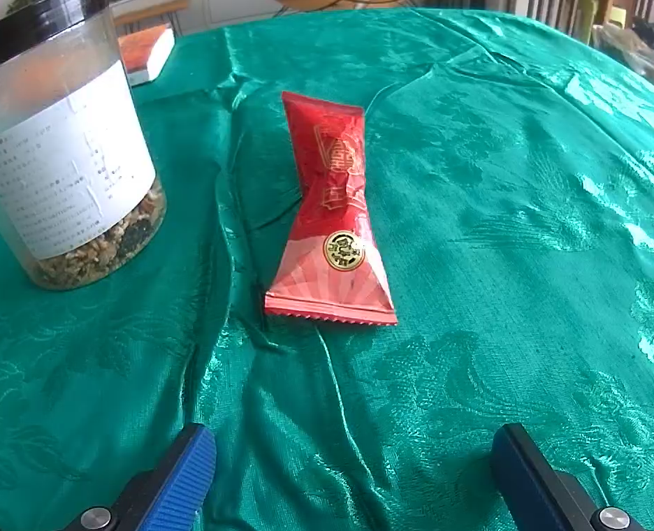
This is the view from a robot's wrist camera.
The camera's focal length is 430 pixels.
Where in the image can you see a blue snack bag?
I can't find the blue snack bag in this picture.
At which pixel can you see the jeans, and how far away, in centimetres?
I don't see any jeans in this image.
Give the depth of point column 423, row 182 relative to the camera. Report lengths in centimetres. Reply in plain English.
The camera depth at point column 423, row 182 is 20.5 centimeters.
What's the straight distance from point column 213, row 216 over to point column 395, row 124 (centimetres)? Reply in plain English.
The Euclidean distance from point column 213, row 216 to point column 395, row 124 measures 12.6 centimeters.
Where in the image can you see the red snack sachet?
column 335, row 217
